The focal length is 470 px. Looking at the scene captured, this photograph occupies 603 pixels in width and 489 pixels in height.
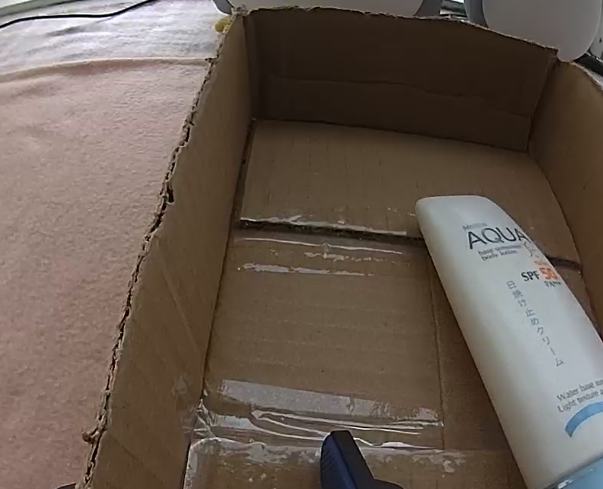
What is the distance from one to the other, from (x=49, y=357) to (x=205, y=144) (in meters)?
0.091

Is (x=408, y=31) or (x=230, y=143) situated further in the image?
(x=408, y=31)

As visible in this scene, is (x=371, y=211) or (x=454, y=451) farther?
(x=371, y=211)

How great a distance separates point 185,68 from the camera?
0.932ft

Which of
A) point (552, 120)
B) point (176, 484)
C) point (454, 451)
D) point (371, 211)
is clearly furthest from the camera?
point (552, 120)

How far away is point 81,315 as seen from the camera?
0.155 m

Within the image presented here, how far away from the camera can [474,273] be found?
149mm

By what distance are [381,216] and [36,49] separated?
0.328m

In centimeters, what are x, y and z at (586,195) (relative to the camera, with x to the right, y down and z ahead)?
(13.3, -2.8, 18.9)

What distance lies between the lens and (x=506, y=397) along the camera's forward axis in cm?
12.2

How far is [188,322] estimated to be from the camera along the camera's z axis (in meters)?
0.122

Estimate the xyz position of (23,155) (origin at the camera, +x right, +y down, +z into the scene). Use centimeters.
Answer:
(-14.7, -5.4, 22.1)

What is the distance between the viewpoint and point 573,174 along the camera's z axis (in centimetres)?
20.0

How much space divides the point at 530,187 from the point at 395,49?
3.68 inches

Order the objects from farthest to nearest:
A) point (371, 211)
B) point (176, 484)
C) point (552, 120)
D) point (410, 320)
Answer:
point (552, 120) → point (371, 211) → point (410, 320) → point (176, 484)

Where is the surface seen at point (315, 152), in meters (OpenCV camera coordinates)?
(0.007, -0.043, 0.217)

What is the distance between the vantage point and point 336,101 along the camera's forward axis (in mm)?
229

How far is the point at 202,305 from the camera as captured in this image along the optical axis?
0.138 metres

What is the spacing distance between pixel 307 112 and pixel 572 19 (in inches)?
10.85

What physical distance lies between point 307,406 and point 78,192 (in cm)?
14.4

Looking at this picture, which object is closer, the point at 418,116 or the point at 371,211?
the point at 371,211

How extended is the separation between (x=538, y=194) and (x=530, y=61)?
6.8 centimetres

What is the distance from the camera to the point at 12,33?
368mm
